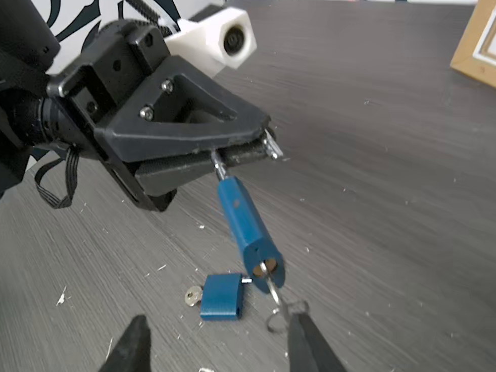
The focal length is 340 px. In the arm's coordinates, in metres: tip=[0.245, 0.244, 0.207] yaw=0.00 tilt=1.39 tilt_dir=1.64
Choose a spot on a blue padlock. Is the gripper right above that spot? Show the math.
Blue padlock: pixel (243, 218)
Going straight down, the gripper lands: below the picture
Error right in the picture ≈ 0.008 m
Error up in the picture ≈ 0.040 m
Picture right, in the arm's axes = (cos(yaw), sin(yaw)) = (cos(0.00), sin(0.00)) = (1.000, 0.000)
Picture up, in the arm's axes = (-sin(yaw), cos(yaw)) = (0.000, 1.000)
Move = error right × picture right + error up × picture up = 0.008 × (1.000, 0.000) + 0.040 × (0.000, 1.000) = (0.008, 0.040) m
Target = tip + move = (0.245, 0.244) + (0.008, 0.040) = (0.253, 0.284) m
Distance to move = √(0.008² + 0.040²) = 0.041 m
Lined up (within 0.02 m)? 0.041 ≥ 0.02, so no
